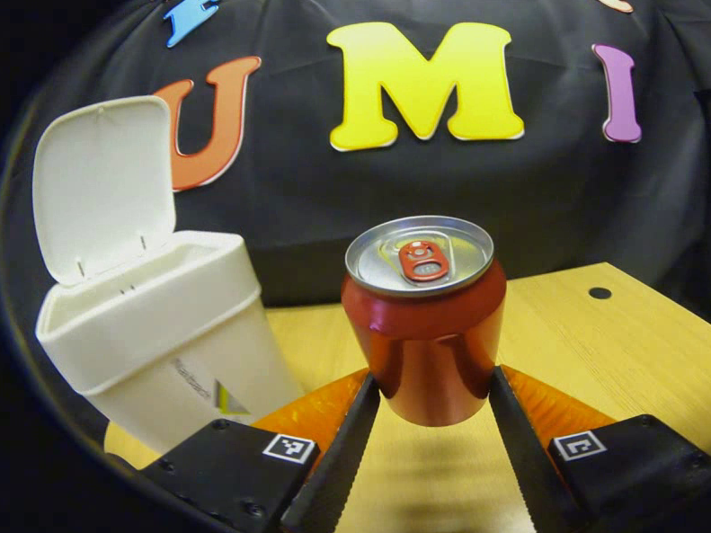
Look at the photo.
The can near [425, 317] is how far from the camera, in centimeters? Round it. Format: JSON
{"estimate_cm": 8}
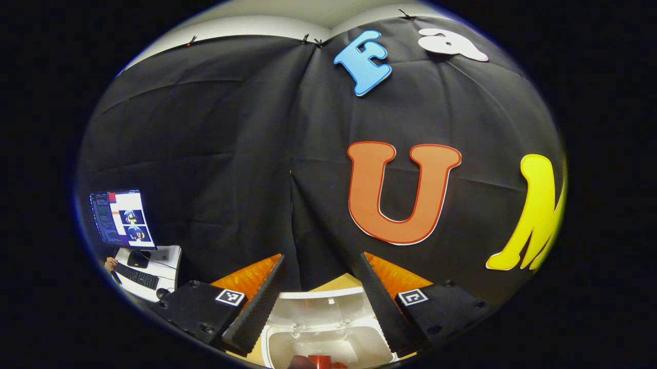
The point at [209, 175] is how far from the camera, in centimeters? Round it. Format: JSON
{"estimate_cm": 56}
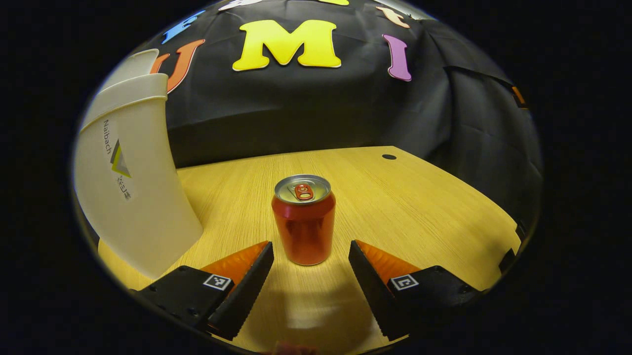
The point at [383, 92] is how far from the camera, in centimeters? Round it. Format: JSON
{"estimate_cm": 47}
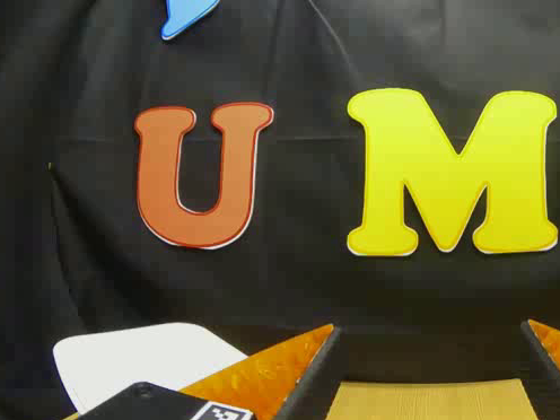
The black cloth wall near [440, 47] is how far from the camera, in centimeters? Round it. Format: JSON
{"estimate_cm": 50}
